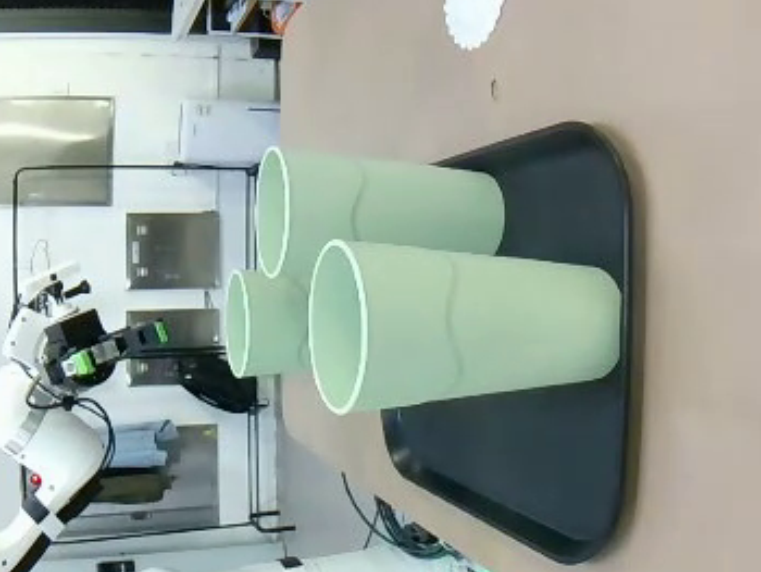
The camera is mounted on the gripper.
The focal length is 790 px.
the cup at 409,325 breadth:
7.1 cm
true length of the cup at 409,325:
17.0 cm
the cup at 409,325 compared to the black tray at 531,459, nearer:
the cup
